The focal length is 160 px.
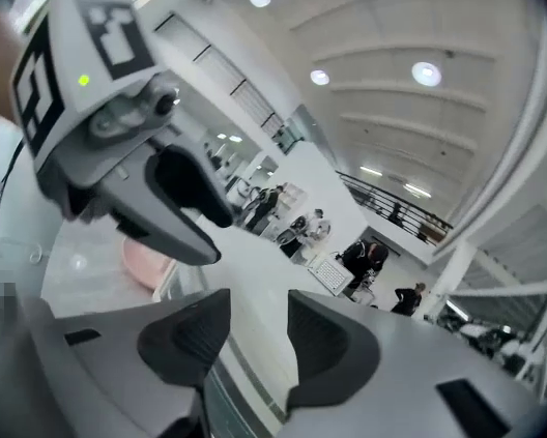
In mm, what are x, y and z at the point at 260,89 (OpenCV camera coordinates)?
(-358, -4265, 4241)

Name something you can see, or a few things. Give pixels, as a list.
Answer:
- glass door (226, 406)

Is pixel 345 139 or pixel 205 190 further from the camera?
pixel 345 139

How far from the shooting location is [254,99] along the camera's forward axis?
14.177ft

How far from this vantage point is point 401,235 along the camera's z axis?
3.72m

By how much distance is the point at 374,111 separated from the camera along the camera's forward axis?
430.6 centimetres

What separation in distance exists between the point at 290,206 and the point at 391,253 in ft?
11.44

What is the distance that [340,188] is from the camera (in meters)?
3.91

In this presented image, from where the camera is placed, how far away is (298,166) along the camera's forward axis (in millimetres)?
4910

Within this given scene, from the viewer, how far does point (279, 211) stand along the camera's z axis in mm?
4721

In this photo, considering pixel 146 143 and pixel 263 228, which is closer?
pixel 146 143

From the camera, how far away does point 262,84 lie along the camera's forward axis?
4.19 m

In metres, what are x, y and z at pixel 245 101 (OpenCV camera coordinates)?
(-0.856, -3.741, 4.223)

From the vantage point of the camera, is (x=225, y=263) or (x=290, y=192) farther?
(x=290, y=192)

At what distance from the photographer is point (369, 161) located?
6.45 meters

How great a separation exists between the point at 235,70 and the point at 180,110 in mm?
2604

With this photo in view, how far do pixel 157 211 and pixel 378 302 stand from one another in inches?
224.52

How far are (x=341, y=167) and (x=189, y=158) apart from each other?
8140 millimetres
